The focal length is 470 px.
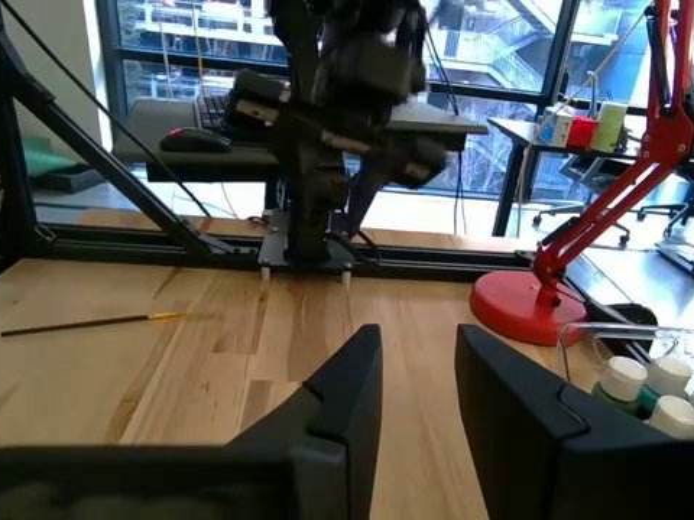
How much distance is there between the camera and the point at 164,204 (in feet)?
2.010

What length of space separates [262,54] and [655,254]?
121.23 inches

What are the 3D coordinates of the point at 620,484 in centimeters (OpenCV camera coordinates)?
(2.7, 2.2, 4.4)

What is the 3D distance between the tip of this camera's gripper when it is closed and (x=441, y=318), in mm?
473

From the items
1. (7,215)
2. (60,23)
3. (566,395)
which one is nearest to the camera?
(566,395)

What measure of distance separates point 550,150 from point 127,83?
2.954 metres

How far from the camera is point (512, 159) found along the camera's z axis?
242.8cm

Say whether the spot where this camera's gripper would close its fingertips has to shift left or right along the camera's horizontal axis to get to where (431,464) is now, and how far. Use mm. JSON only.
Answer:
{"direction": "right", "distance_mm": 49}

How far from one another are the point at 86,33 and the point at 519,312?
350.0cm

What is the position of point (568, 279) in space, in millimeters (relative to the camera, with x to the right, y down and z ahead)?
(310, 27, 633)

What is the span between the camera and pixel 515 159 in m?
2.422

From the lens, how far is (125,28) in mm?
3324

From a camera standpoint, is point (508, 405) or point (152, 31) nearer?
point (508, 405)

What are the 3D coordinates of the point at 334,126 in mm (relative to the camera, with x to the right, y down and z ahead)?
(-9, -106, 373)

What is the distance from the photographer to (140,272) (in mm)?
613

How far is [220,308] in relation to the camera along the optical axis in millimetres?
551

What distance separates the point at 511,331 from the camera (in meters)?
0.537

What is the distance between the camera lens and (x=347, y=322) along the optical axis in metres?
0.546

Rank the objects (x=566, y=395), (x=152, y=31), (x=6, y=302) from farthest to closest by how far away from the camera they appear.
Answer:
(x=152, y=31), (x=6, y=302), (x=566, y=395)

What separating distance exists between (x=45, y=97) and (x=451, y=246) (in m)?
0.565

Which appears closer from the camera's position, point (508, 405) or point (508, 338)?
point (508, 405)

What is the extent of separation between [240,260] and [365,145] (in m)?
0.313

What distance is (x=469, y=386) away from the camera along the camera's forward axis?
89 mm

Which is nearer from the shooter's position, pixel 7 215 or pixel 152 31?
pixel 7 215

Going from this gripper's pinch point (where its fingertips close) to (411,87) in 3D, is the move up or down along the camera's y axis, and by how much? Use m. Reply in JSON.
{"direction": "up", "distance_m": 0.147}

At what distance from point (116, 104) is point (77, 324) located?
3518 millimetres

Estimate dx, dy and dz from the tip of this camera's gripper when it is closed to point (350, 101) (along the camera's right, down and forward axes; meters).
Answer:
(-0.015, -0.143, 0.260)
